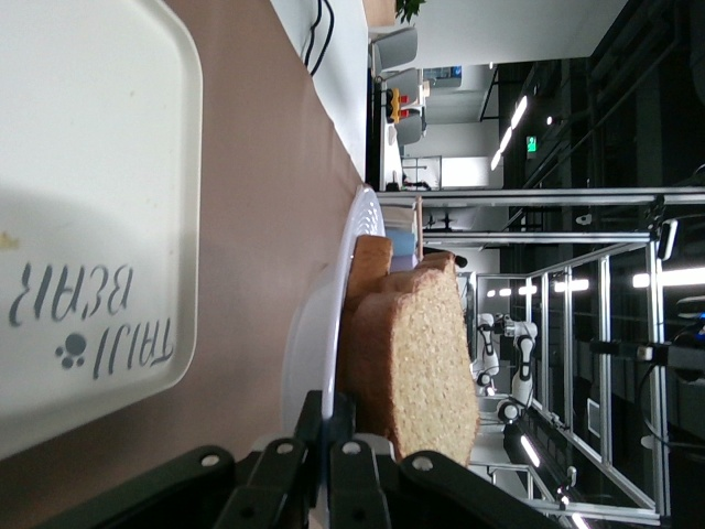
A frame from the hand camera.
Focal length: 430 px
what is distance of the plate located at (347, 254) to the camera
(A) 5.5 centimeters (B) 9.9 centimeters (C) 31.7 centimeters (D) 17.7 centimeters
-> D
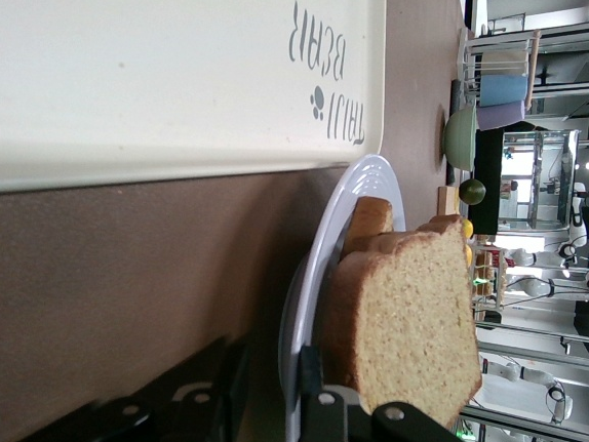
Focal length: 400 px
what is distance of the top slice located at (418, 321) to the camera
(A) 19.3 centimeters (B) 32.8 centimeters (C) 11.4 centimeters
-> A
